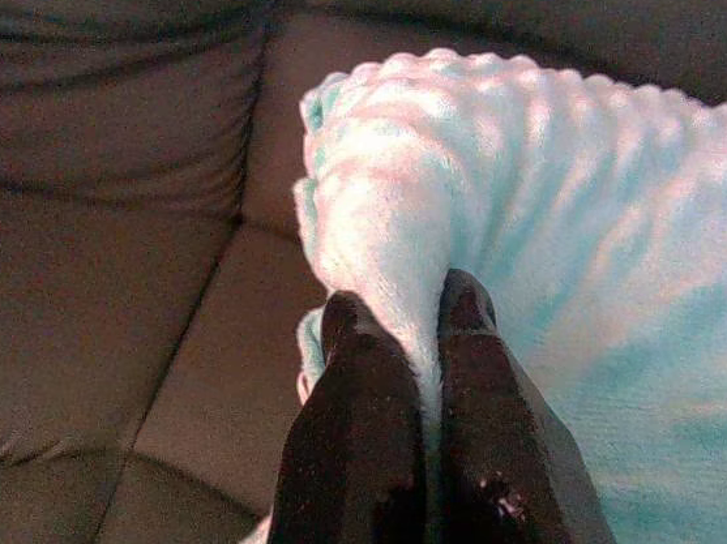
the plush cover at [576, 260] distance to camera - 12.5 centimeters
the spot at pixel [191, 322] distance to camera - 51.1 centimeters
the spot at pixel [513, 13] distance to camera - 49.4 centimeters
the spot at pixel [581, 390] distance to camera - 10.8 centimeters
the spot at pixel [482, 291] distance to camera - 8.9 centimeters
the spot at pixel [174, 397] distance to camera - 45.1 centimeters
